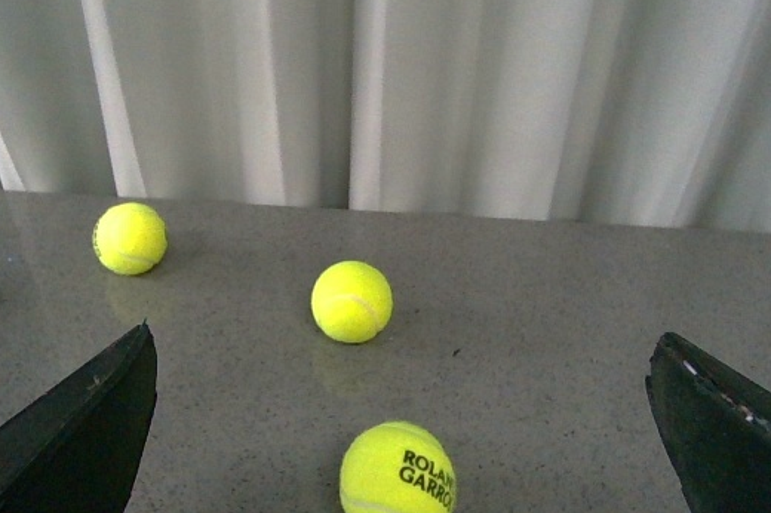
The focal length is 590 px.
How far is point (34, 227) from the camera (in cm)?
64.8
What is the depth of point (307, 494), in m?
0.377
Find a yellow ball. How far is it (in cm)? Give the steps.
Location: (398, 479)
Opposite edges: (345, 511), (448, 459)
Span in pixels = √((448 - 345)² + (511 - 459)²) = 115 px
Physical span ≈ 6.6 cm
Distance from the camera = focal length × physical span / span in pixels = 590 × 6.6 / 115 = 33.9 cm
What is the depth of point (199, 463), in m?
0.397
